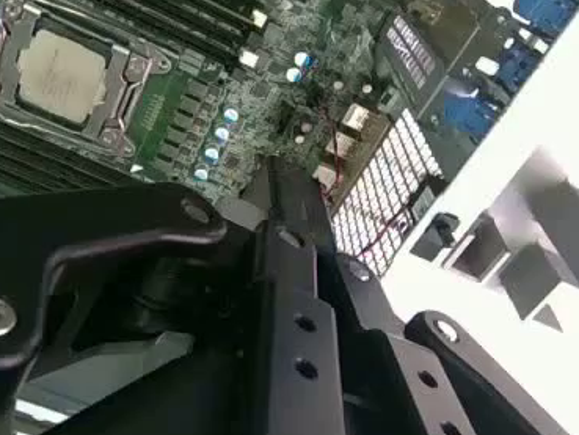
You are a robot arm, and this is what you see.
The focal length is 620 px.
the spot at pixel column 484, row 418 depth estimate:
11 cm.
lens-to-spot at pixel column 173, row 85 distance:
34 cm.
viewer distance to the spot at pixel column 372, row 244:
27 cm.
farther one between the spot at pixel column 338, row 14 and the spot at pixel column 284, row 171:
The spot at pixel column 338, row 14.
the spot at pixel column 429, row 13 depth value:
26 cm.
distance from camera to the spot at pixel column 211, row 217:
12 cm.
estimated 3D distance, the spot at pixel column 211, row 217 to the spot at pixel column 429, row 13:
18 cm.
